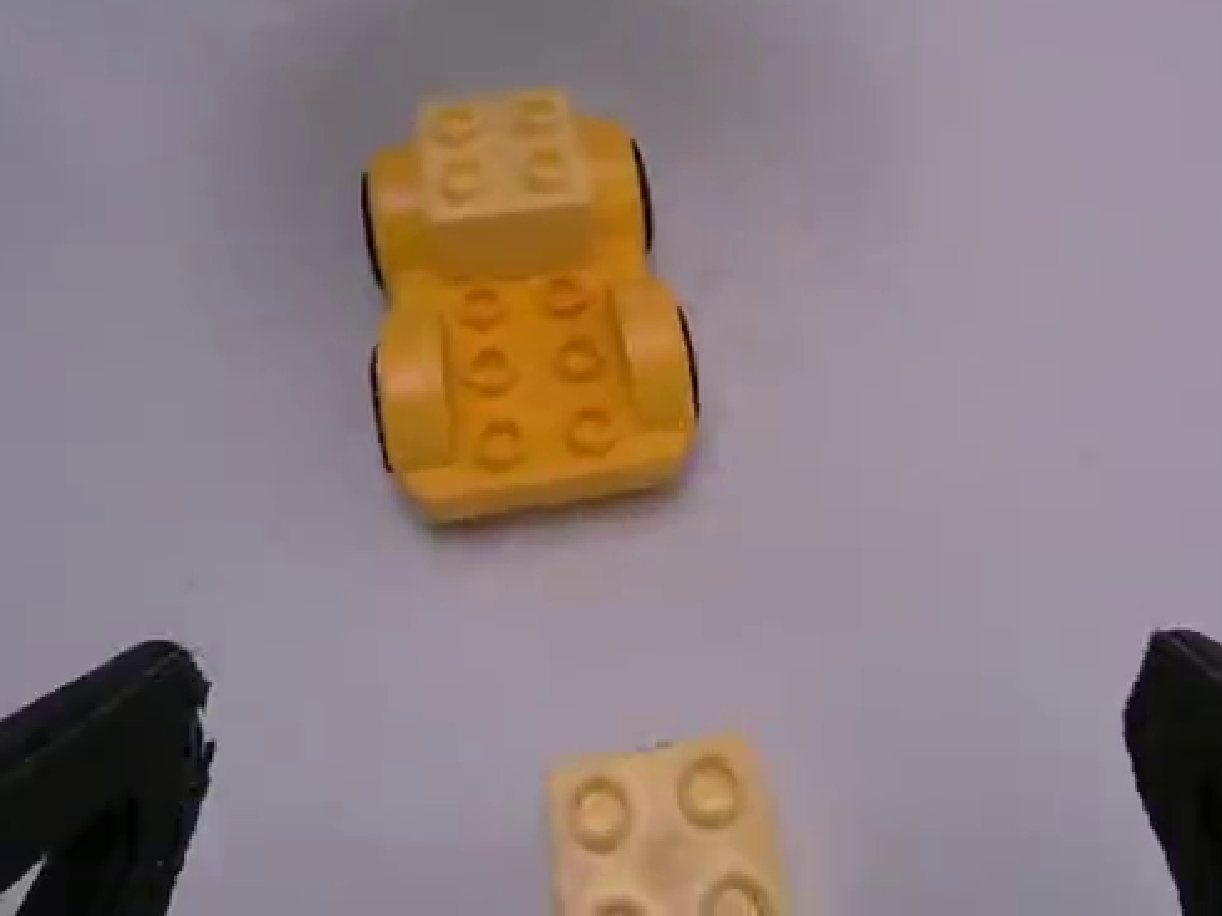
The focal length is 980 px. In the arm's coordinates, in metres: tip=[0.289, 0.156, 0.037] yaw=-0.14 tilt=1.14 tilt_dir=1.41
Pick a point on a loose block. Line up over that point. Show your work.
Loose block: pixel (668, 832)
Going straight down, the gripper lands at: (654, 826)
Error right in the picture ≈ 0.002 m
Error up in the picture ≈ -0.001 m
Picture right, in the arm's axes = (cos(yaw), sin(yaw)) = (cos(-0.14), sin(-0.14)) = (0.990, -0.140)
Picture up, in the arm's axes = (-sin(yaw), cos(yaw)) = (0.140, 0.990)
Move = error right × picture right + error up × picture up = 0.002 × (0.990, -0.140) + (-0.001) × (0.140, 0.990) = (0.002, -0.001) m
New position = tip + move = (0.289, 0.156) + (0.002, -0.001) = (0.291, 0.155) m
Distance to move = √(0.002² + (-0.001)²) = 0.002 m
Lined up before the move (within 0.02 m)? 0.002 < 0.02, so yes
